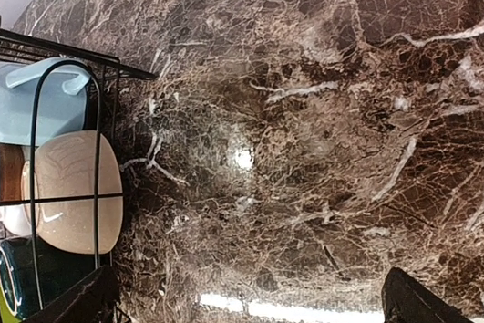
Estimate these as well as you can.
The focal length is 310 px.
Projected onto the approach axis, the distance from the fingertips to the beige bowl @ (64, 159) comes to 12cm.
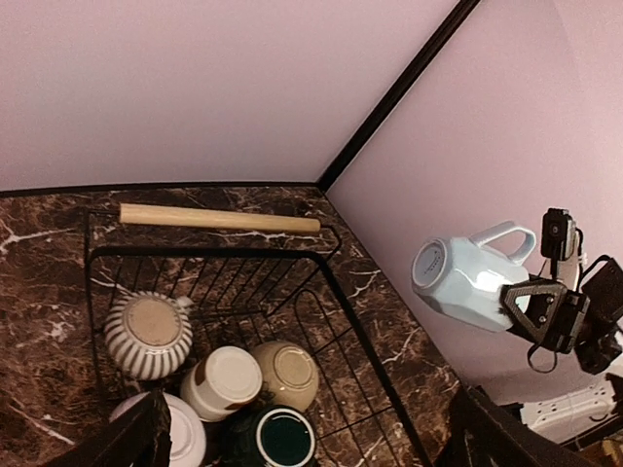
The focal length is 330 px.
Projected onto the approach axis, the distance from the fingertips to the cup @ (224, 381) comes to 16cm.
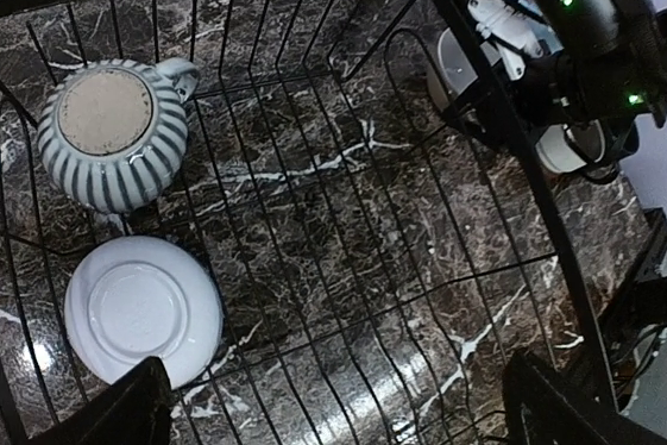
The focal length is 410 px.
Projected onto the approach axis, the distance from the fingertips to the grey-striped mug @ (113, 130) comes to 14cm.
